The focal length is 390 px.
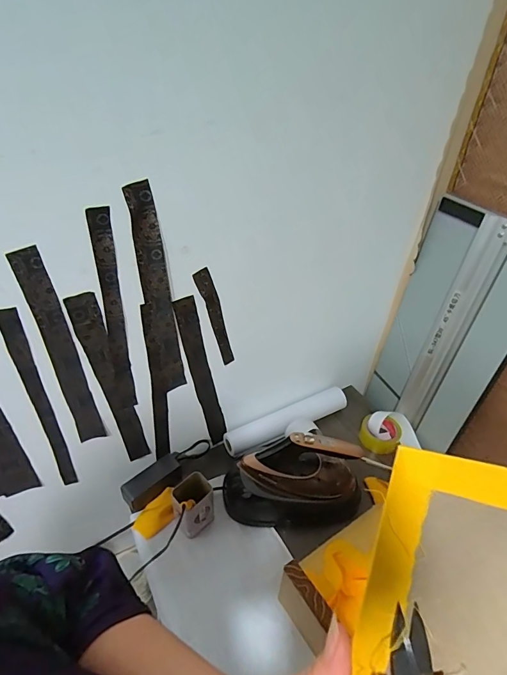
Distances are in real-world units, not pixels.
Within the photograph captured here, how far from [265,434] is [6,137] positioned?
2.598ft

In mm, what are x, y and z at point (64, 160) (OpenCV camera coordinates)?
(-216, -202, 445)

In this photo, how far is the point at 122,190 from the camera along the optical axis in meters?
0.562

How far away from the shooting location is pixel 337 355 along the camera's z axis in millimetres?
1038

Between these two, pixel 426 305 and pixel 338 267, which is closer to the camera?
pixel 338 267

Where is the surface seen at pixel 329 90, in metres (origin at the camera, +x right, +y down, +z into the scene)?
(0.099, -0.321, 0.505)

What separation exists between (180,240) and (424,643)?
1.943ft

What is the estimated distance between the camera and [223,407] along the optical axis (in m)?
0.946

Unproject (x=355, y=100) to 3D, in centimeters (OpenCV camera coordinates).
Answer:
(14.8, -34.4, 56.3)

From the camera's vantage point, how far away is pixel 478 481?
0.572ft

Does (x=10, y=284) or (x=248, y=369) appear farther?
(x=248, y=369)

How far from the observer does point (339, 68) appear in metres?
0.485

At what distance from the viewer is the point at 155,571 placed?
745mm

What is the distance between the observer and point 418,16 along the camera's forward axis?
0.521 m

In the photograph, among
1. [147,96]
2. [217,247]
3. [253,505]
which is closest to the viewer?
[147,96]

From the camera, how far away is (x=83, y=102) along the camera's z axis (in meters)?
0.310

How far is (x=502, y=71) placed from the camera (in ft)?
2.327

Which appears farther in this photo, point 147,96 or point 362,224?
point 362,224

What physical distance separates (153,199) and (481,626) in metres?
0.578

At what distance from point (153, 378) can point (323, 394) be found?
1.603 feet

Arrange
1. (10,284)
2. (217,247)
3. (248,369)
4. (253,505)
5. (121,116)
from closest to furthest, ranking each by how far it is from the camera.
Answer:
(121,116), (10,284), (217,247), (253,505), (248,369)

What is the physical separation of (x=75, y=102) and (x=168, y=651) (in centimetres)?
43.8

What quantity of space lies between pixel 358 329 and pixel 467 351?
0.862ft
